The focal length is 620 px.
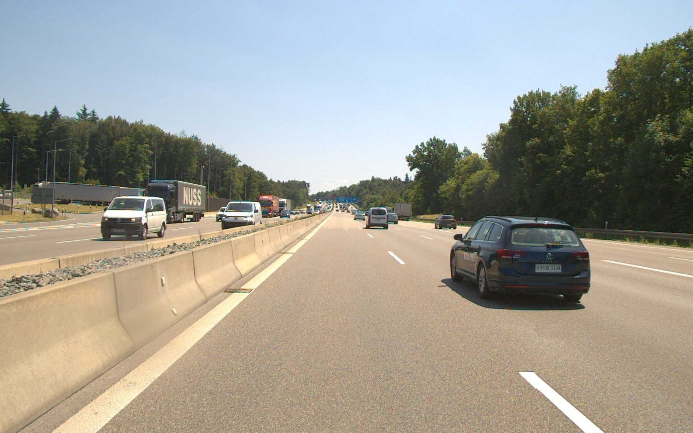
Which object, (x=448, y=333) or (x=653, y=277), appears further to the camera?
(x=653, y=277)

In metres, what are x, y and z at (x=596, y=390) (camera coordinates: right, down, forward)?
(2.21, 1.46, 5.44)

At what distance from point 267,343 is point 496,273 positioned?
4.69 metres

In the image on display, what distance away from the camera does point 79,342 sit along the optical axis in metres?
5.53

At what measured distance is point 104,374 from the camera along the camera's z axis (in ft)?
18.6

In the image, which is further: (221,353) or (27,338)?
(221,353)

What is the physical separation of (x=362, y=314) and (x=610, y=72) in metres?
50.2

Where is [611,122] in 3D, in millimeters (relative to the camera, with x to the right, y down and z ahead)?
(26974, -9128, 62376)

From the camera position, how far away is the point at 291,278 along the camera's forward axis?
1404 cm

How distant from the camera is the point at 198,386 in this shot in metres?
5.45

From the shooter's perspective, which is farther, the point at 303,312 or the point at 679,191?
the point at 679,191

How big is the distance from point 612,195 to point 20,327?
60547 millimetres

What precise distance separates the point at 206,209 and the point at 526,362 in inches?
2805

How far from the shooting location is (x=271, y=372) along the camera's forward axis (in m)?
5.93

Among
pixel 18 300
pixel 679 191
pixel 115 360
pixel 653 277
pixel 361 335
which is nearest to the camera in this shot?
pixel 18 300

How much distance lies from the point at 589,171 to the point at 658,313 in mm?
54037

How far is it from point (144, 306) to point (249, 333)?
1.32 m

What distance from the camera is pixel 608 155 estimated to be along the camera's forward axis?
2217 inches

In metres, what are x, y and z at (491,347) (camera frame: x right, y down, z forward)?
(1.67, 1.44, 7.09)

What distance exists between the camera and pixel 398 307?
9.98 m

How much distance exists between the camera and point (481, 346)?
720 centimetres

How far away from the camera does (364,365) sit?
20.5 feet

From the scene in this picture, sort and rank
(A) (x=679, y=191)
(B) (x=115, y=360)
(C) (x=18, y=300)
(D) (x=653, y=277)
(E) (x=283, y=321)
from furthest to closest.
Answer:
(A) (x=679, y=191), (D) (x=653, y=277), (E) (x=283, y=321), (B) (x=115, y=360), (C) (x=18, y=300)
